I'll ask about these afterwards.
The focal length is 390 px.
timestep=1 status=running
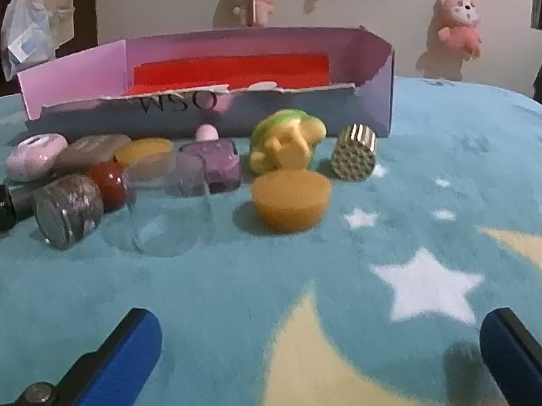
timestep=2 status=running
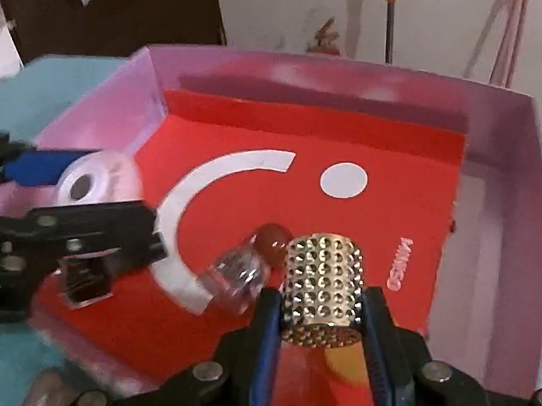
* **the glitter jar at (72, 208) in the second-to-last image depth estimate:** 6.0 in
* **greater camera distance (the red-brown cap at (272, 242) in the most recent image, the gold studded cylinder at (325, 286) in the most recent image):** the red-brown cap
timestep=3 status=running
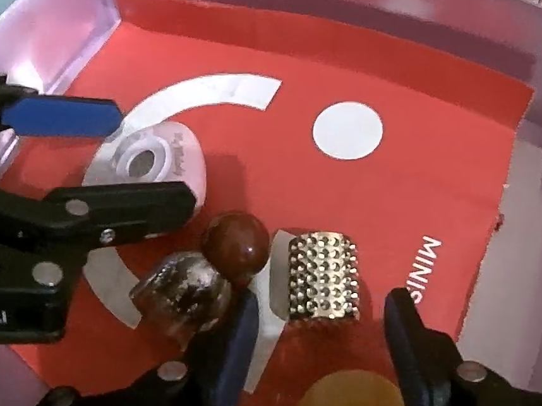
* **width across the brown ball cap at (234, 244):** 1.0 in
